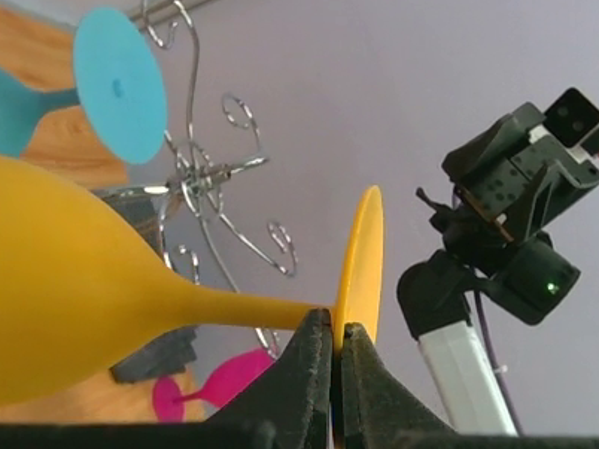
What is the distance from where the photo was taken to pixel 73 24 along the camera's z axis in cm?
91.6

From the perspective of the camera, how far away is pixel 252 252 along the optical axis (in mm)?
925

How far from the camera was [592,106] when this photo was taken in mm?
485

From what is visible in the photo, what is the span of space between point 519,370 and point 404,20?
53.3 cm

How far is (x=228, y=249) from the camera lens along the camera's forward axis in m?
0.937

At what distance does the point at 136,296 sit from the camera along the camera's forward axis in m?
0.157

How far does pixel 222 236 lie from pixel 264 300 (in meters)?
0.785

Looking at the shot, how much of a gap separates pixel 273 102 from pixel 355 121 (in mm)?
132

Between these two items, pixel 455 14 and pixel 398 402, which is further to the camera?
pixel 455 14

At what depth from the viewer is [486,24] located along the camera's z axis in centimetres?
80.8

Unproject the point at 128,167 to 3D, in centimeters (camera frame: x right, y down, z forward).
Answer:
(-26.7, -8.8, 93.9)

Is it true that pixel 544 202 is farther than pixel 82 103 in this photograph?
Yes

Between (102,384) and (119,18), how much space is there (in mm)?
531

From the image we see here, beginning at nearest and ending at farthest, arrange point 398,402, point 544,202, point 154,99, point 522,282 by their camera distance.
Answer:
point 398,402 → point 154,99 → point 544,202 → point 522,282

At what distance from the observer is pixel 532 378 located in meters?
0.811

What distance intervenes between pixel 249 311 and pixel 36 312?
5.2 centimetres

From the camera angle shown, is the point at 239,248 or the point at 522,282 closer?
the point at 522,282

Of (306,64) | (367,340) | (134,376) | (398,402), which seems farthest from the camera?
(306,64)

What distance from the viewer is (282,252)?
0.912 metres

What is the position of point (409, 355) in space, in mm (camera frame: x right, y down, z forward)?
(166, 198, 862)

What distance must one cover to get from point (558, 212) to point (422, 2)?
1.615 ft

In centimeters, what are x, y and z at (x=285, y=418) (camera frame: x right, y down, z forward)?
(-0.2, 2.7, 8.0)

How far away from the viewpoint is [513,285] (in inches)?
20.15
